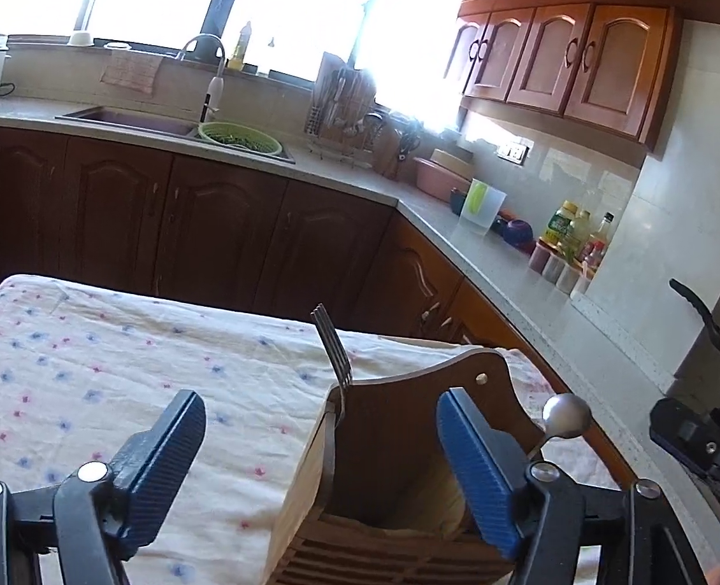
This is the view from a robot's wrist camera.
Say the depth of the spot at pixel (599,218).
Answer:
Approximately 108.7 cm
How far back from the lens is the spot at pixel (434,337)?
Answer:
Approximately 94.3 cm
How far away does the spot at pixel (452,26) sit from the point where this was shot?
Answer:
Approximately 154.1 cm
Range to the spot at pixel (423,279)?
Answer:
Approximately 104.0 cm
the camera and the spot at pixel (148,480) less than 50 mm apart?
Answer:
No
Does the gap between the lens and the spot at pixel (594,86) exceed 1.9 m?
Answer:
No
